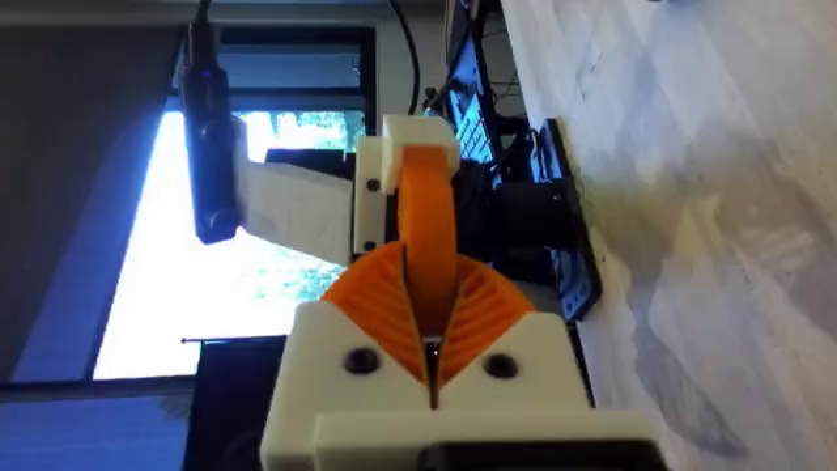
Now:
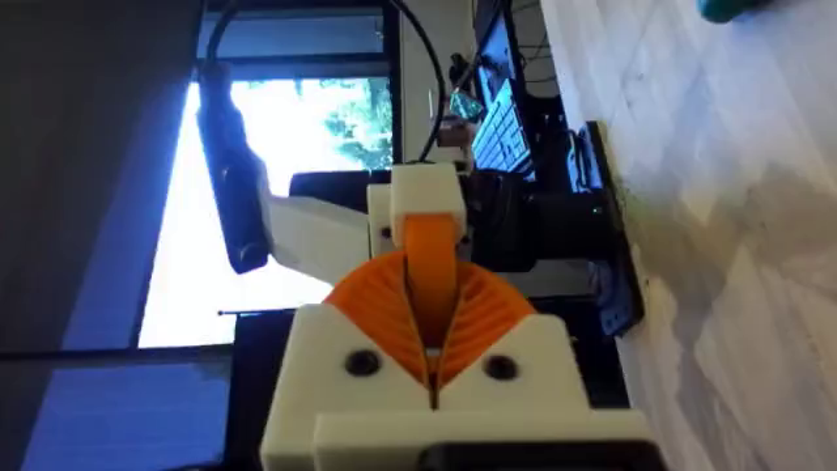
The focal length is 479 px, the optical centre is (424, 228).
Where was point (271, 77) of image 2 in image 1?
[252, 109]
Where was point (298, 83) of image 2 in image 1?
[277, 118]
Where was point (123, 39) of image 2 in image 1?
[98, 66]
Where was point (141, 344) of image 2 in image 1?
[97, 376]
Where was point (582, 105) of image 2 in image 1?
[543, 105]
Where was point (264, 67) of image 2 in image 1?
[246, 98]
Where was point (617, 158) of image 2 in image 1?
[575, 149]
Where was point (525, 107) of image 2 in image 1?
[492, 122]
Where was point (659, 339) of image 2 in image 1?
[616, 315]
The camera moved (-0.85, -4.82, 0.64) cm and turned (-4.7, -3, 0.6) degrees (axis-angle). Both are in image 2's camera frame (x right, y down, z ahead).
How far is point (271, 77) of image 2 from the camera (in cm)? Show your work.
Same point in image 1: (252, 109)
Lens distortion: small
Corrected for the turn = (252, 109) rotated by (4.7, 3, -0.6) degrees = (275, 71)
Shift in y = 71 - 77 = -6 px, too small to triangulate
Estimated depth ~ 274.2 cm
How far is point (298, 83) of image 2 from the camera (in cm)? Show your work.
Same point in image 1: (277, 118)
Lens distortion: small
Corrected for the turn = (277, 118) rotated by (4.7, 3, -0.6) degrees = (300, 79)
Shift in y = 79 - 83 = -4 px, too small to triangulate
Estimated depth ~ 275.1 cm
